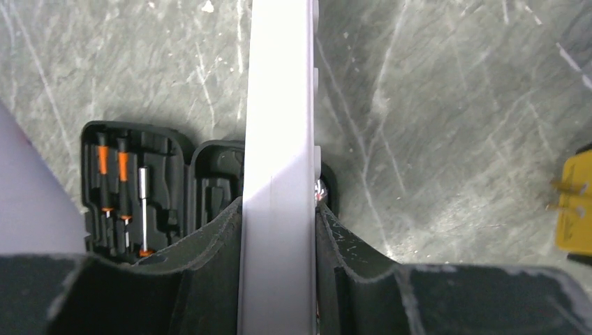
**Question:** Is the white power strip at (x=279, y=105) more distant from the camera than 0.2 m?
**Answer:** no

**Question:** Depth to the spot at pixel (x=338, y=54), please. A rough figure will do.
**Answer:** It's roughly 0.25 m from the lens.

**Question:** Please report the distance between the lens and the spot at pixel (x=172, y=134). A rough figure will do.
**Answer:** It's 0.29 m away.

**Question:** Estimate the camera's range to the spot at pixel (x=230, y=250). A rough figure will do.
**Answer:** Around 0.10 m.

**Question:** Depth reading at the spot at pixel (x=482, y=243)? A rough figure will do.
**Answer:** It's roughly 0.24 m from the lens.

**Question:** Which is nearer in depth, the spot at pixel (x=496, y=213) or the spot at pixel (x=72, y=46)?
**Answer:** It's the spot at pixel (x=496, y=213).

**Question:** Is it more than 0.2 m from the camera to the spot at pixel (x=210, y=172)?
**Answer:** yes

